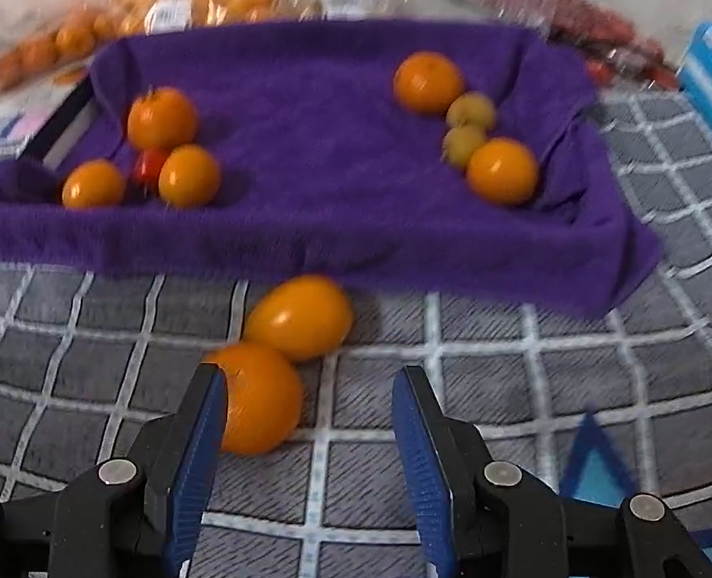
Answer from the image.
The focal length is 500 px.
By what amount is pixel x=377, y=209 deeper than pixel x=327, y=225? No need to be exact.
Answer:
5 centimetres.
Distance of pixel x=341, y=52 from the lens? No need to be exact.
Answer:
33 centimetres.
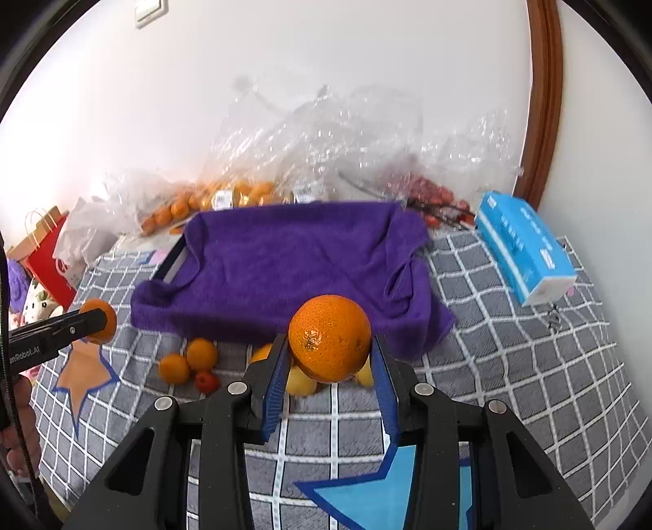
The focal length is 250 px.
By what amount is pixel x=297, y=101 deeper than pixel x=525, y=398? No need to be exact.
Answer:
22 centimetres.
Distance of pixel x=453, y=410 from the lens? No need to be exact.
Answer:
6 centimetres.
